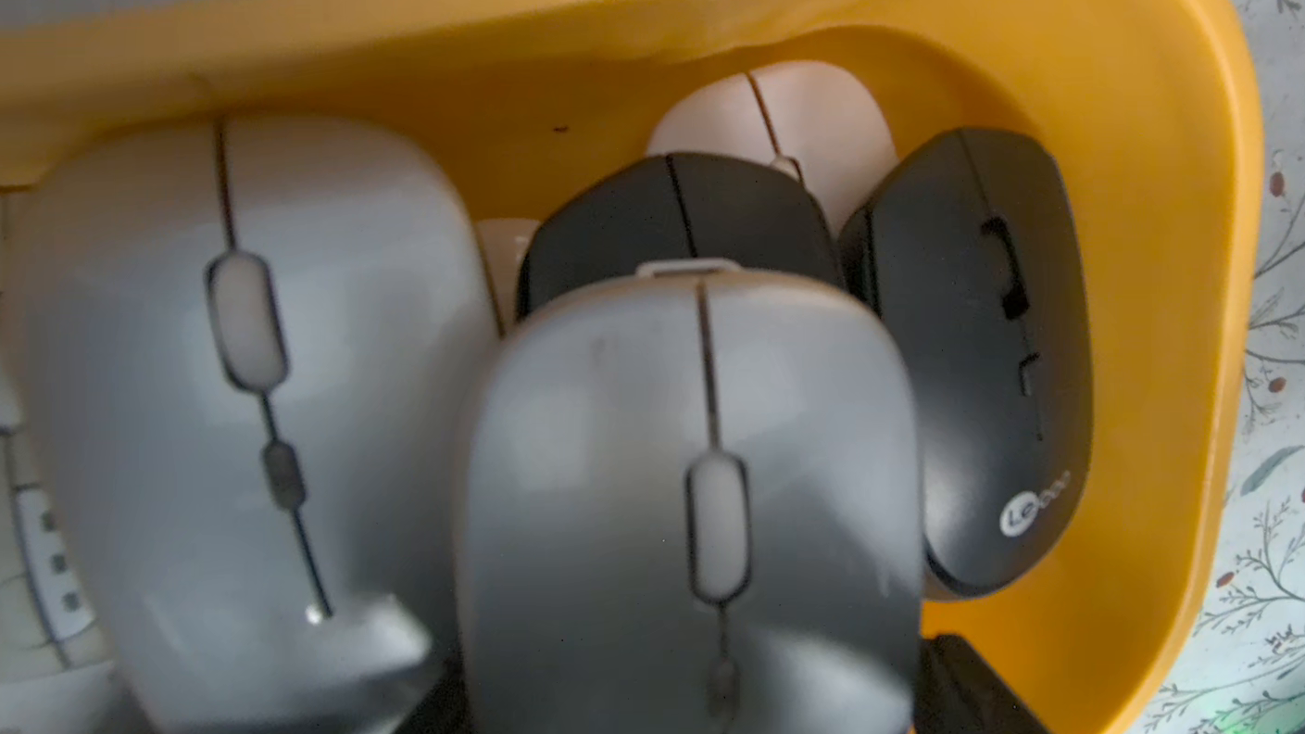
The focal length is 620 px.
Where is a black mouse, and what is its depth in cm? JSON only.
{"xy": [963, 267], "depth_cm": 10.6}
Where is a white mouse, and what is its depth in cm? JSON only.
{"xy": [18, 646], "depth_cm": 8.8}
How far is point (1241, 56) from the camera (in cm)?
9.2
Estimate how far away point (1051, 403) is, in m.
0.116
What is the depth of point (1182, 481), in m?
0.119
